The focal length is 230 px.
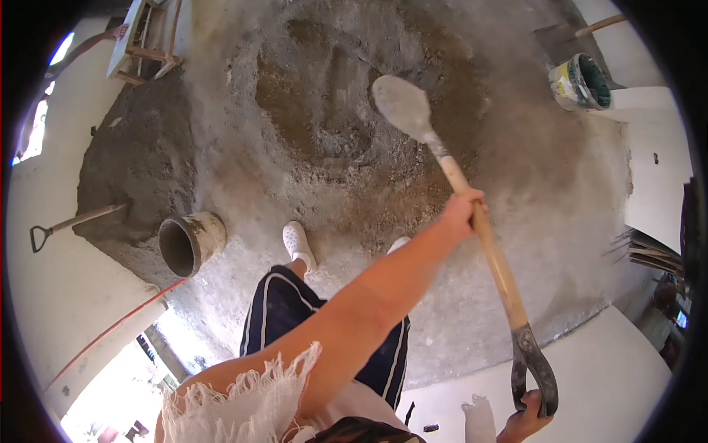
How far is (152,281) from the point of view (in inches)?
52.15

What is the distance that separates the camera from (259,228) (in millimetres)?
1116

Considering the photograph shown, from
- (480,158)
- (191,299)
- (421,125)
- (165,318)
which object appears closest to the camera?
(421,125)

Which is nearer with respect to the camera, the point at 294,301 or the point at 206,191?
the point at 294,301

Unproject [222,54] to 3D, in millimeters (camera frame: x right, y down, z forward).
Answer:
(-761, -1046, 821)

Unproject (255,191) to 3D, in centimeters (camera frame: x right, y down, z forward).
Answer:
(-49.8, -22.5, 105.4)

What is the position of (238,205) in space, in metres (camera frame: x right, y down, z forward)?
(-0.620, -0.161, 1.097)

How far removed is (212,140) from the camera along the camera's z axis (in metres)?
0.983

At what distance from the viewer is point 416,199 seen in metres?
0.921

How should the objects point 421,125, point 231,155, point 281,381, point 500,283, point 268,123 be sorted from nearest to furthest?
point 281,381 → point 500,283 → point 421,125 → point 268,123 → point 231,155

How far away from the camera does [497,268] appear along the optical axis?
0.347 m

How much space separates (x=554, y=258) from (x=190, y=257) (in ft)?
6.535

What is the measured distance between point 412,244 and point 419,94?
490mm

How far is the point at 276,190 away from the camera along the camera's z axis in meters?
0.998

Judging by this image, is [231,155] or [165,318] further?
[165,318]

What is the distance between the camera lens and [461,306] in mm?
1140

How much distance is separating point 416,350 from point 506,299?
111.6cm

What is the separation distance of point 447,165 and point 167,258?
50.56 inches

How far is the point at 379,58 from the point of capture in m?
0.762

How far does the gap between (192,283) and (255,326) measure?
1.219m

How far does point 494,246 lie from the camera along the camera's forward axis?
0.362 meters

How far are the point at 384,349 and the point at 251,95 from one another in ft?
3.497
